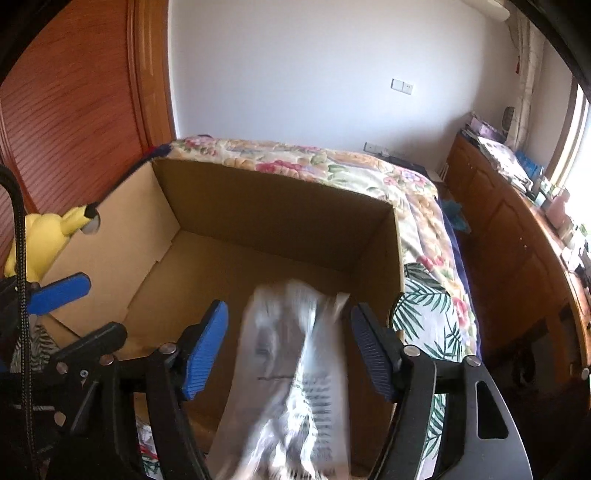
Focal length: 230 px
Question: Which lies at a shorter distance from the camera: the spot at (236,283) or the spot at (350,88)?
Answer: The spot at (236,283).

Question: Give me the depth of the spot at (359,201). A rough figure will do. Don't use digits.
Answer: Nine inches.

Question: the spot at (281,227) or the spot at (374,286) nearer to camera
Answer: The spot at (374,286).

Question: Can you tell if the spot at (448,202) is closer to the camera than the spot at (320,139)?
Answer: Yes.

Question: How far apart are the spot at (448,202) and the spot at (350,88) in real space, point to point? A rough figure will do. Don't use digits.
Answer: Forty-three inches.

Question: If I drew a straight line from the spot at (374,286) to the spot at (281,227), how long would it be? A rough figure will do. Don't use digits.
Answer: Five inches.

